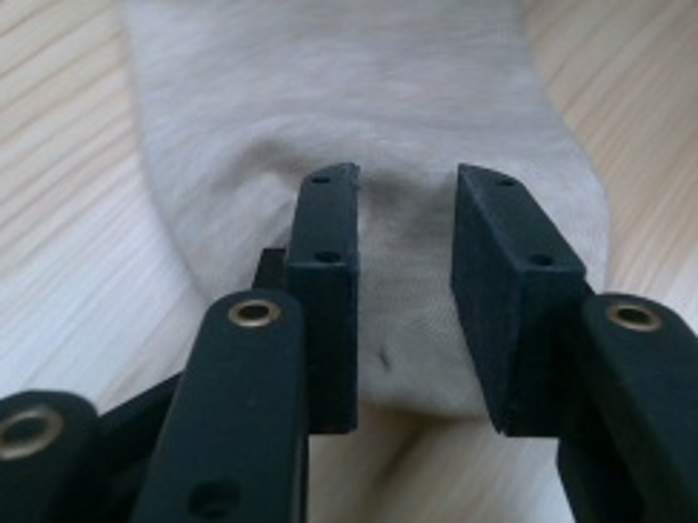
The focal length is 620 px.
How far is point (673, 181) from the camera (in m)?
0.125
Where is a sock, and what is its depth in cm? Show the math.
Location: (321, 21)
Opposite edges: (151, 178), (537, 72)
Size in the image = √((537 − 151)² + (178 − 72)²) = 400 px
True size ≈ 7.5 cm
Distance = focal length × true size ÷ size in the image = 620 × 7.5 ÷ 400 = 11.6 cm
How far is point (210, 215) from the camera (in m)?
0.101
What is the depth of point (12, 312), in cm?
10.7
